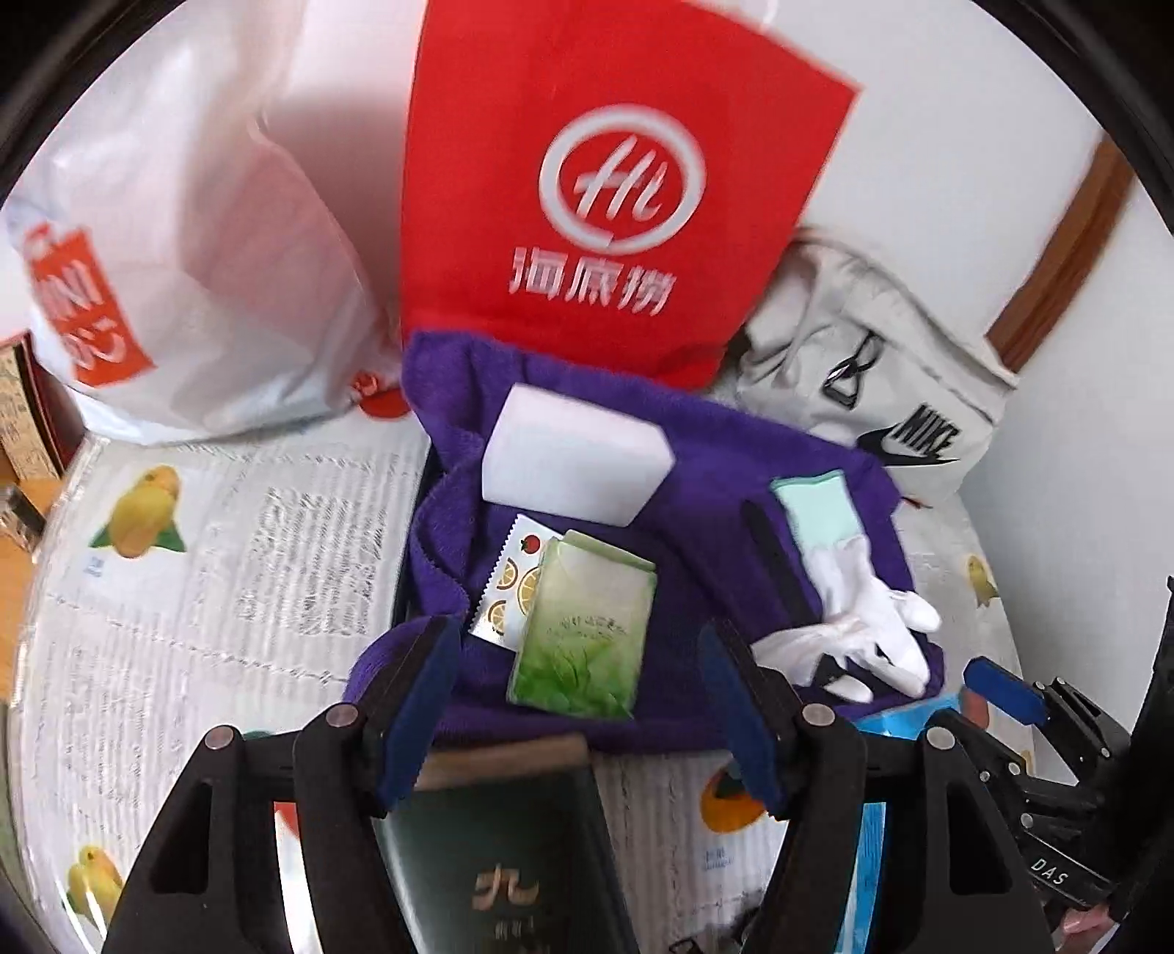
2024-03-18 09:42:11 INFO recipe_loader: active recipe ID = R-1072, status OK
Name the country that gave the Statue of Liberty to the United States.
France

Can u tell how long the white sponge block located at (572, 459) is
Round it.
Looks like 9 centimetres.

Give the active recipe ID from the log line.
R-1072

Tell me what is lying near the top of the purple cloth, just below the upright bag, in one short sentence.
It is a plain white block that looks like a sponge.

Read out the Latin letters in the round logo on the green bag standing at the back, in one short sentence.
The bag with the round logo is red, not green, and the logo reads "Hi".

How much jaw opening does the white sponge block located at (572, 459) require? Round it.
Around 6 centimetres across.

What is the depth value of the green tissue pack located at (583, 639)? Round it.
The camera is 18 centimetres from the green tissue pack located at (583, 639).

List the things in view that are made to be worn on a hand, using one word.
Glove

